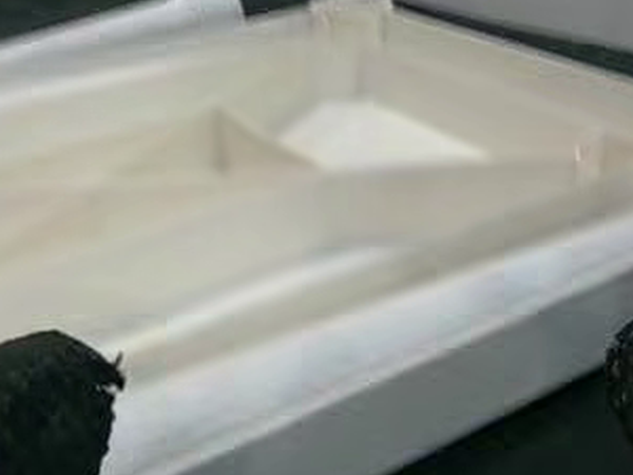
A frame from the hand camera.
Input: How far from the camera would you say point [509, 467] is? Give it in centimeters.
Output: It's 21.1 centimeters away.
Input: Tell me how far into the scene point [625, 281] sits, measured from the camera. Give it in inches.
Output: It's roughly 9.3 inches from the lens.
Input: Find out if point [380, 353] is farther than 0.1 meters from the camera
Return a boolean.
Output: true
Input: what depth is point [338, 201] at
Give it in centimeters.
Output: It's roughly 30.5 centimeters from the lens.
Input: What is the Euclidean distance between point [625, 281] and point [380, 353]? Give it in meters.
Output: 0.080 meters or so.
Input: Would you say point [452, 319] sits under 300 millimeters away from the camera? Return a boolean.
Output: true
